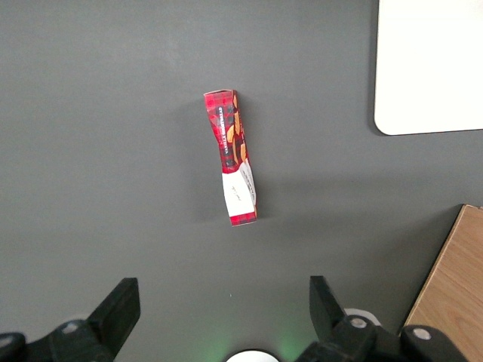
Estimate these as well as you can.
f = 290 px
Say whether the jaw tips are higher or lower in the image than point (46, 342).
Higher.
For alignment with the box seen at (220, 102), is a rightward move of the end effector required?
No.
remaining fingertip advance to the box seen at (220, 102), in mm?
285 millimeters.
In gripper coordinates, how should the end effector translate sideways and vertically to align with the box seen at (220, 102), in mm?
19 millimeters left and 127 millimeters up.
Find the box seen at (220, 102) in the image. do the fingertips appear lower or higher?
Lower.
